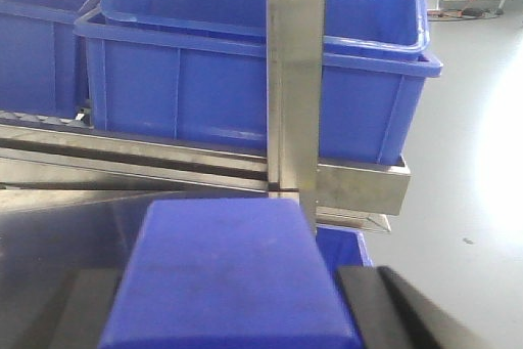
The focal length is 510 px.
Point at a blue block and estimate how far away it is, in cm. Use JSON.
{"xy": [229, 332], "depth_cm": 7.8}
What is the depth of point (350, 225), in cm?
73.6
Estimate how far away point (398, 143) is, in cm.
69.3
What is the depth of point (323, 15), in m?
0.550
